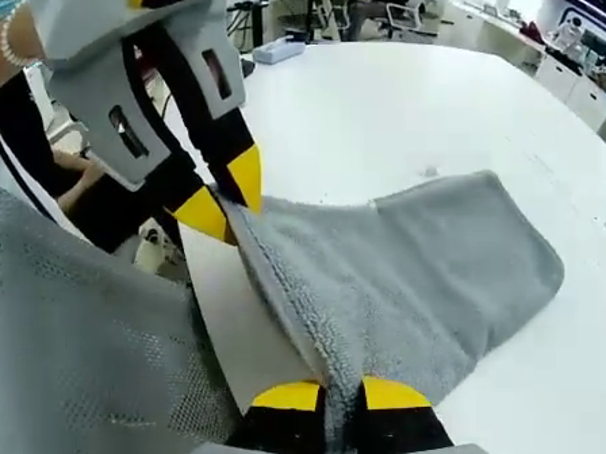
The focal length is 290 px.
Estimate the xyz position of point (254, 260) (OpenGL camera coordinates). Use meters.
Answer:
(-0.023, -0.016, -0.137)

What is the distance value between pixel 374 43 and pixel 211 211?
0.749 m

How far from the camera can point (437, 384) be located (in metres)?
0.177

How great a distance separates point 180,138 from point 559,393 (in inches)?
22.10

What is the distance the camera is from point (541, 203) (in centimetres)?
31.2

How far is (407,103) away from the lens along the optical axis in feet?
1.442

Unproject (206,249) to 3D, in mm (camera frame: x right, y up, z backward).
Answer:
(-94, -20, -265)

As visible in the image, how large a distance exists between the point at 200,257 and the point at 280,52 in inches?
18.59

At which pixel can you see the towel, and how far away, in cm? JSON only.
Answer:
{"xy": [426, 273], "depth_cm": 23.5}

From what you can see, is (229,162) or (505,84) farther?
(505,84)

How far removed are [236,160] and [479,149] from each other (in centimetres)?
39.2

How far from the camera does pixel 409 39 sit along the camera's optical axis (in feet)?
9.284

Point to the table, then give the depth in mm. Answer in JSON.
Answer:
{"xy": [426, 112], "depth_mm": 424}

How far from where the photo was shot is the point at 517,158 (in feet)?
1.221

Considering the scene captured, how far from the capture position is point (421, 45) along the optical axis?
70.3cm

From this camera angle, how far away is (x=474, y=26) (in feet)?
7.124

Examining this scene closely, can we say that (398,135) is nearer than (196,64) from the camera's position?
No

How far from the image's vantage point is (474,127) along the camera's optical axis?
412 mm
